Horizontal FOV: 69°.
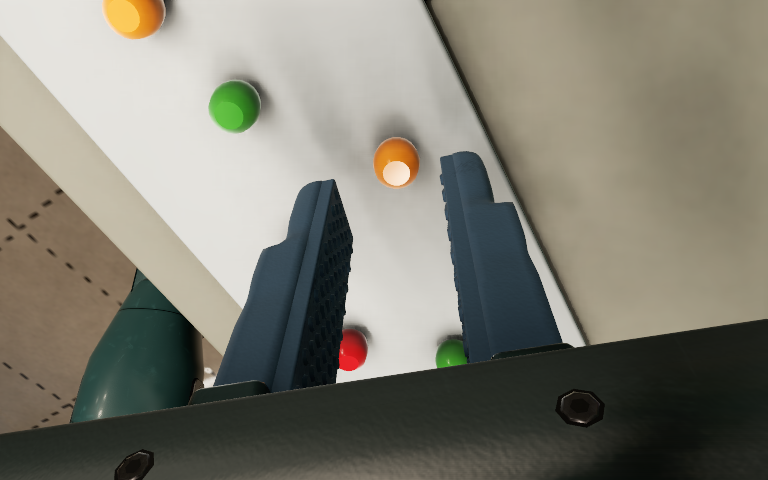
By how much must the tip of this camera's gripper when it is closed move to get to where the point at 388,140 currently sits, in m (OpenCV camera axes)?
(-0.002, -0.019, 0.016)

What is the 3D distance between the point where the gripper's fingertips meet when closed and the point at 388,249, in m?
0.046

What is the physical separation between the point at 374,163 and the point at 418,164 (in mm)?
13

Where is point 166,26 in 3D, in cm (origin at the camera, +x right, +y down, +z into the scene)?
(-6.1, -6.0, 15.6)

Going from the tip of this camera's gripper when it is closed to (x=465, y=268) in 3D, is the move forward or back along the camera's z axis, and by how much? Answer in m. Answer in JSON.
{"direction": "back", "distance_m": 0.049}

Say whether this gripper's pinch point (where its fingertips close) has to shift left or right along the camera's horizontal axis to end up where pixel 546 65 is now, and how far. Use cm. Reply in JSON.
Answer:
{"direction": "right", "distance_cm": 4.6}

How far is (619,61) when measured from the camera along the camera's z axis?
167 millimetres

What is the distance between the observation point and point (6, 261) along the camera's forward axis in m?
1.287

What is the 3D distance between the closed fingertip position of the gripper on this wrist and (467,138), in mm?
37

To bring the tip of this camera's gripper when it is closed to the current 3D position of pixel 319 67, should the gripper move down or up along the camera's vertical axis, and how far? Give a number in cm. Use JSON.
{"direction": "up", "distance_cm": 3.9}

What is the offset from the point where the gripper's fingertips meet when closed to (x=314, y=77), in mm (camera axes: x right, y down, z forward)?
(-23, -36, 11)

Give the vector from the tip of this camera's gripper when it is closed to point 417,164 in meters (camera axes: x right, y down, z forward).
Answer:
(0.007, -0.011, 0.013)

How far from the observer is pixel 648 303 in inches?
8.55

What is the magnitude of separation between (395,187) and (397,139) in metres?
0.014

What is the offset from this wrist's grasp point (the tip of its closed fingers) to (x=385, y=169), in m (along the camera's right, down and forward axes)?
(-0.002, -0.009, 0.011)

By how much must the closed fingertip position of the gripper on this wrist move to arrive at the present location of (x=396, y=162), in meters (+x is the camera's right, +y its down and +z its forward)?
(0.001, -0.011, 0.009)

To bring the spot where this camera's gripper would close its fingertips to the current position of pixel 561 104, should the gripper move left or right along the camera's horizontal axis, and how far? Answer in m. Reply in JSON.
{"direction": "right", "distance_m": 0.053}

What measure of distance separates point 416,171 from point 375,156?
0.043ft

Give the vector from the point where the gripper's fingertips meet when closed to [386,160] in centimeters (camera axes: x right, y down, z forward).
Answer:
(-0.2, -1.2, 1.0)

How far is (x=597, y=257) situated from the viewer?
8.10 inches
